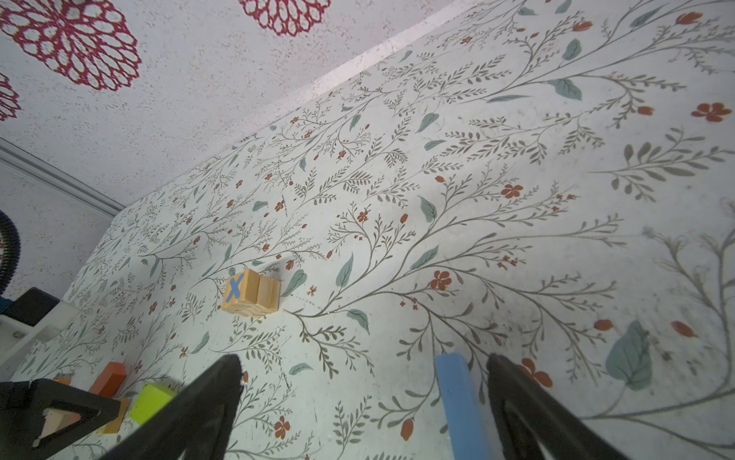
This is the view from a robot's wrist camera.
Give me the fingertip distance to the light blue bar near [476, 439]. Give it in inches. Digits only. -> 3.1
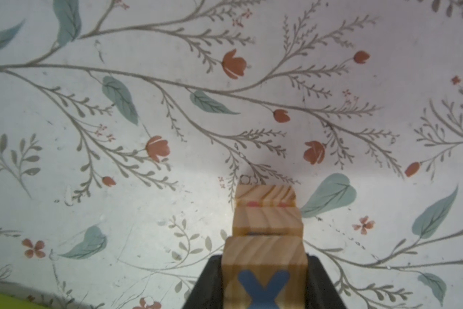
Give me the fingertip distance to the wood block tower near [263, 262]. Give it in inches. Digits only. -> 0.6
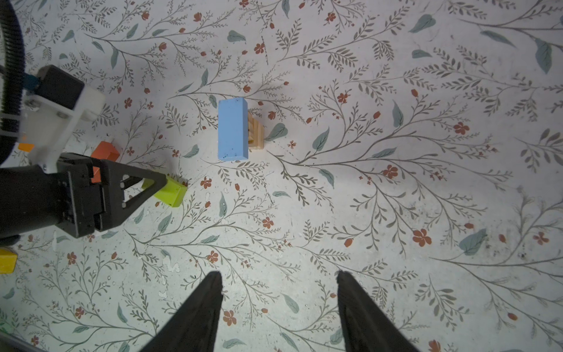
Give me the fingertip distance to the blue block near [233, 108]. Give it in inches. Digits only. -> 6.5
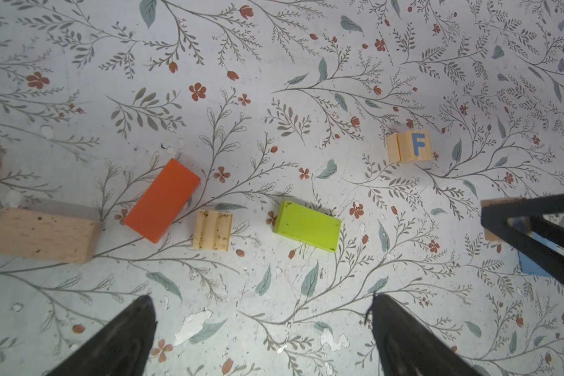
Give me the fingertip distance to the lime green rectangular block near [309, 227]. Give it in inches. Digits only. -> 5.0
